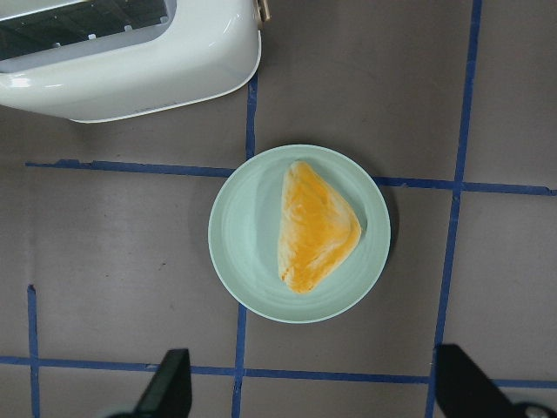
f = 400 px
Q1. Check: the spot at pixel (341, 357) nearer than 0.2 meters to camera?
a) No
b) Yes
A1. a

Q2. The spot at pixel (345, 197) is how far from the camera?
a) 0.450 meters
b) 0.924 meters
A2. a

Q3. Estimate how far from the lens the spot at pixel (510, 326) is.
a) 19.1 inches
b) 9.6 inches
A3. a

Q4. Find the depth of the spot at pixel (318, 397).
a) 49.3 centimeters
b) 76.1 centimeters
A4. a

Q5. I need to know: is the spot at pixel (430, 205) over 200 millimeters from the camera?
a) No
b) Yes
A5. b

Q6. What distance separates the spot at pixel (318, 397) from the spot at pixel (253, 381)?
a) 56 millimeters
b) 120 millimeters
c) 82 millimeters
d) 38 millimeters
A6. c

